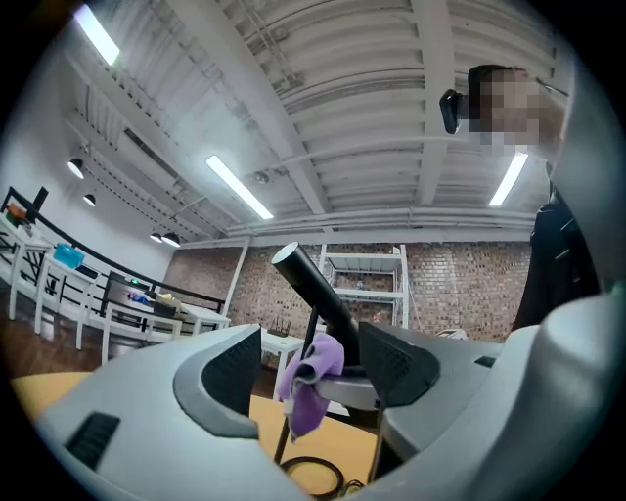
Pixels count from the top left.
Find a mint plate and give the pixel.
Mint plate not found

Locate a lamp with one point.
(x=317, y=289)

